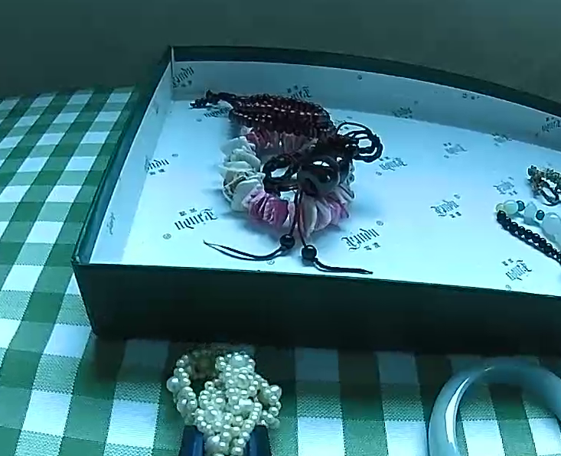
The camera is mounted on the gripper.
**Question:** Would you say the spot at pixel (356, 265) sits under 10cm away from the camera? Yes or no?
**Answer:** no

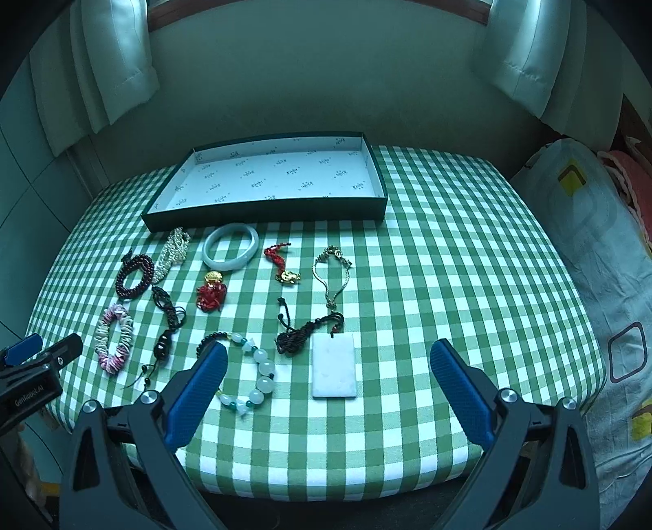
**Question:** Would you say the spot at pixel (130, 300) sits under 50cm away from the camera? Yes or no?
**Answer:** yes

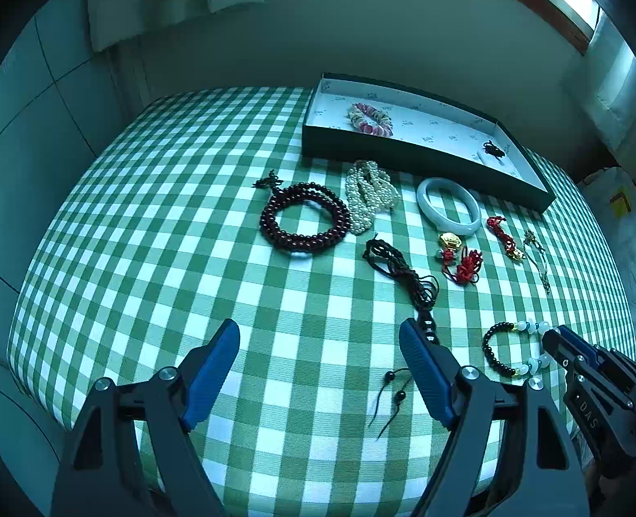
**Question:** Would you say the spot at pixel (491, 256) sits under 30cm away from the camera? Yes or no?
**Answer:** yes

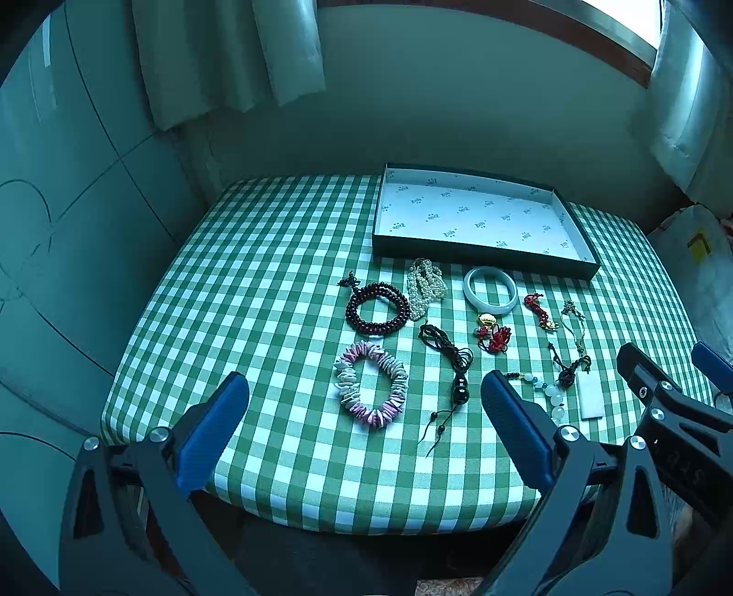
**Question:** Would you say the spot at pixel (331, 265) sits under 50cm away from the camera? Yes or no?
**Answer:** yes

